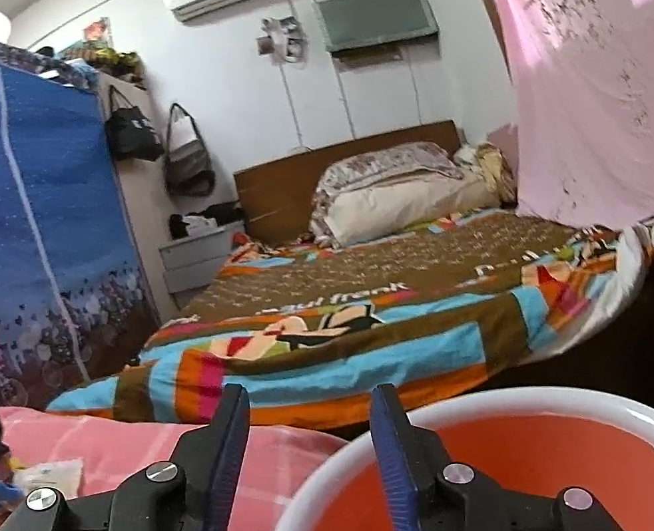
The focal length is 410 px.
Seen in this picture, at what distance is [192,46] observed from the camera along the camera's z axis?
96.04 inches

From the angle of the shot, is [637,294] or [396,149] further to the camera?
[396,149]

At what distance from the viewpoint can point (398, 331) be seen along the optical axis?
1.998 ft

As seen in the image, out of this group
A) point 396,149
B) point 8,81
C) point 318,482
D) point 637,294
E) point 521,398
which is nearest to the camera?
point 318,482

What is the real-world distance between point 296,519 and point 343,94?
259.4cm

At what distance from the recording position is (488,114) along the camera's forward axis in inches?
79.03

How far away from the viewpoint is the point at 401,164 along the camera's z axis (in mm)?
2021

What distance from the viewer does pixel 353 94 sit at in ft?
8.120

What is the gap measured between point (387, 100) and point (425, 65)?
0.373 meters

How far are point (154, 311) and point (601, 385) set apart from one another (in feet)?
6.308

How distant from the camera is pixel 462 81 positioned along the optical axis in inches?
86.94

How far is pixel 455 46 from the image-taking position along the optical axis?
2.114 metres

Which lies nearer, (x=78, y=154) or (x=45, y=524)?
(x=45, y=524)

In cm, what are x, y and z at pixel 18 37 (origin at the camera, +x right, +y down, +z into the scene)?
(-265.5, -208.9, 242.4)

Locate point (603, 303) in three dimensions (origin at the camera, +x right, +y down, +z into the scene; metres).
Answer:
(0.426, 0.052, 0.525)

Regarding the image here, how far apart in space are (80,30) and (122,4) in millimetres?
402

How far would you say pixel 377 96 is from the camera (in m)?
2.471

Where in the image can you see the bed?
[374, 325]
